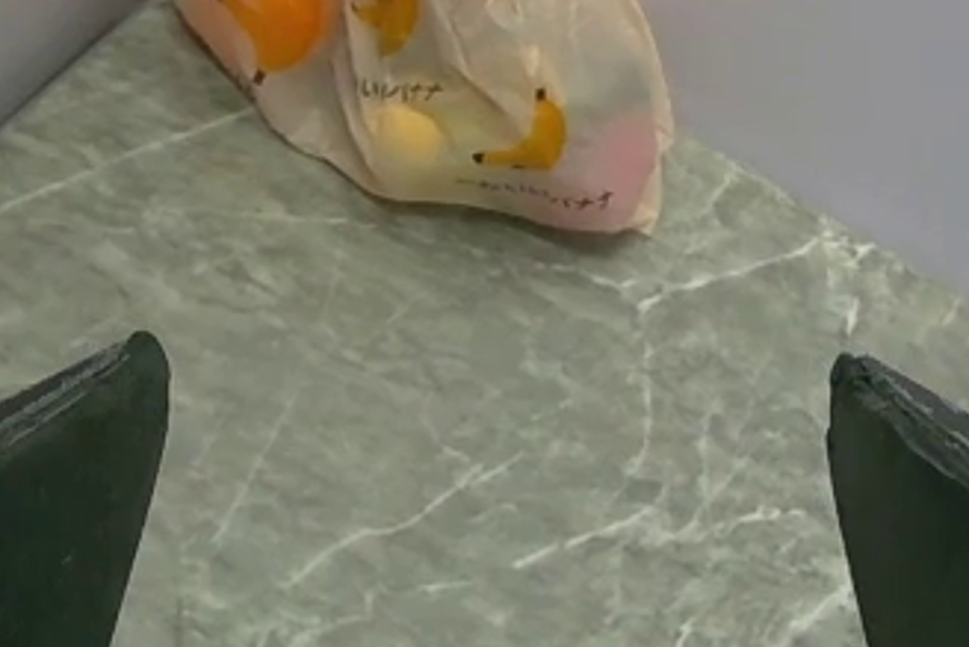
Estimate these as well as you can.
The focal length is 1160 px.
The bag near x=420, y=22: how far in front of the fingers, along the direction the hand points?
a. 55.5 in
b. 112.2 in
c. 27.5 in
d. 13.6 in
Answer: d
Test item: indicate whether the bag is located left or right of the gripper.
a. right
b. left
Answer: b
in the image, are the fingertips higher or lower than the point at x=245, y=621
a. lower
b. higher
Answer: b
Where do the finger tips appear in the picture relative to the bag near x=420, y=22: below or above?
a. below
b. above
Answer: a
